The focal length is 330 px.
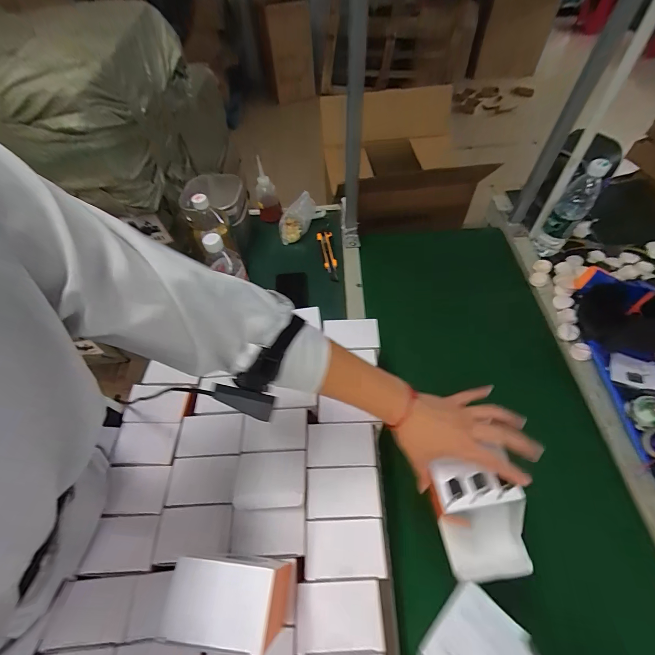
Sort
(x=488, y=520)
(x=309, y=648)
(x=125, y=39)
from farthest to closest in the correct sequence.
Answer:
1. (x=125, y=39)
2. (x=488, y=520)
3. (x=309, y=648)

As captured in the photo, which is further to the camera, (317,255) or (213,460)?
(317,255)

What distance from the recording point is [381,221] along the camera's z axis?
124.9 centimetres

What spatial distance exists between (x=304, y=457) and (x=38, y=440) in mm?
311

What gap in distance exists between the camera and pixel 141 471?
0.482 metres

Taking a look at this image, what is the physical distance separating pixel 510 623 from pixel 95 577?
498 mm

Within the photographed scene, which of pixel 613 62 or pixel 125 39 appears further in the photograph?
pixel 125 39

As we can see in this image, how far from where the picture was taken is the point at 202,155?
41.39 inches

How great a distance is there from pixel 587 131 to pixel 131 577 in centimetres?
111.2

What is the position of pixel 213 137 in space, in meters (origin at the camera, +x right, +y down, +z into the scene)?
(-0.353, -0.589, 1.012)

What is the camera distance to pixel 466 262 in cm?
90.1

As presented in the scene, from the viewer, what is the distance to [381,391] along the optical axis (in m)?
0.394

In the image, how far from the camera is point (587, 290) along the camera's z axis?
0.676 meters

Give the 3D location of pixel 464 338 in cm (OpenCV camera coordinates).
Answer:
(42.2, 3.3, 100.6)

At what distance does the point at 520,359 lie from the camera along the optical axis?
95.3 cm

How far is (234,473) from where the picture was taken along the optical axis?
0.471 meters

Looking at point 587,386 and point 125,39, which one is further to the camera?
point 125,39

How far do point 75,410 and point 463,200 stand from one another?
4.188 ft

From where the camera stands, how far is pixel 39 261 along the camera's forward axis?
0.690ft

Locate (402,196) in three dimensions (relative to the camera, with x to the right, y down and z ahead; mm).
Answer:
(271, -471, 1178)

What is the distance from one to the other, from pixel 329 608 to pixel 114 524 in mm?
307

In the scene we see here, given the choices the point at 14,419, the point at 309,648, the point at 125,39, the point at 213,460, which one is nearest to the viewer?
the point at 14,419

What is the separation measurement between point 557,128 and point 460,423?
0.750 m
